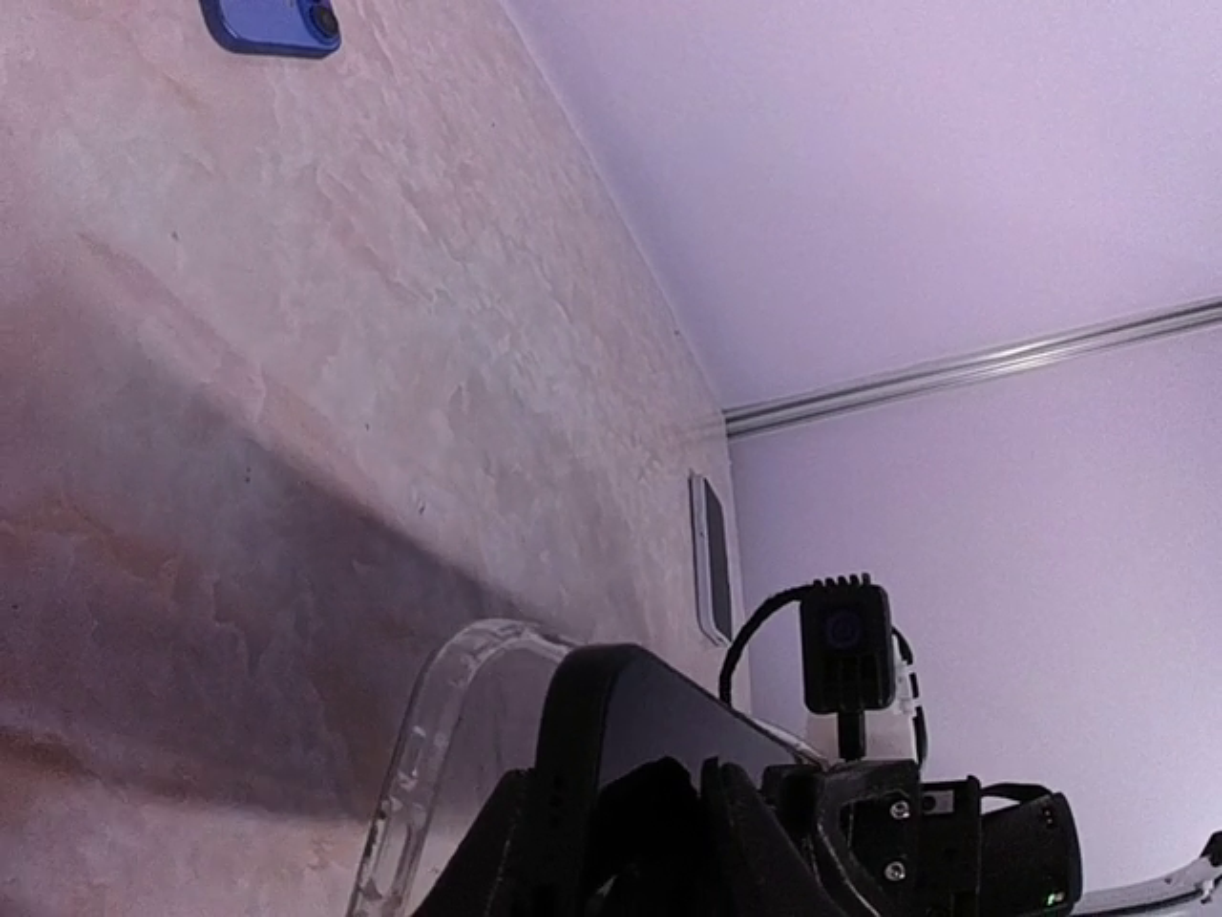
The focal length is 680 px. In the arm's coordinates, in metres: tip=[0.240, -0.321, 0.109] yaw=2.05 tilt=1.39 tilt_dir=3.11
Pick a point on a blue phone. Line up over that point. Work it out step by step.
Blue phone: pixel (249, 27)
Going straight down, the gripper lands at: (621, 793)
Offset right in the image ≈ -0.084 m
Offset up in the image ≈ 0.206 m
Image right, in the arm's axes = (cos(yaw), sin(yaw)) = (cos(2.05), sin(2.05)) = (-0.461, 0.887)
Image up, in the arm's axes = (-sin(yaw), cos(yaw)) = (-0.887, -0.461)
Move = offset right × image right + offset up × image up = -0.084 × (-0.461, 0.887) + 0.206 × (-0.887, -0.461) = (-0.144, -0.169) m
Goal = tip + move = (0.240, -0.321) + (-0.144, -0.169) = (0.096, -0.490) m
Length of the move = √((-0.144)² + (-0.169)²) = 0.222 m
Lined up already (within 0.02 m)? 0.222 ≥ 0.02, so no
